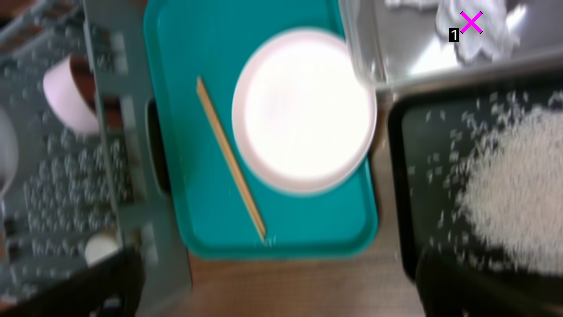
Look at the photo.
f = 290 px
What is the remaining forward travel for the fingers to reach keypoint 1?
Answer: 7.3 in
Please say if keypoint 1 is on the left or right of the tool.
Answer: right
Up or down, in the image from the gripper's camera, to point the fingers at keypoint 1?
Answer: up
